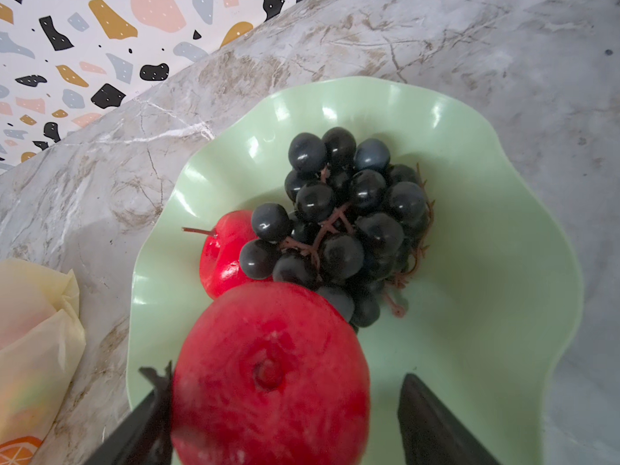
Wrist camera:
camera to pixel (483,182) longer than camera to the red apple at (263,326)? Yes.
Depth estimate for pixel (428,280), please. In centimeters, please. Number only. 17.5
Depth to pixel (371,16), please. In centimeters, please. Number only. 27.4
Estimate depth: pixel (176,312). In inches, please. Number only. 7.6
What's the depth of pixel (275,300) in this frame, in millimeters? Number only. 85
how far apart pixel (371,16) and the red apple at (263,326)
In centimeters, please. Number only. 29.5
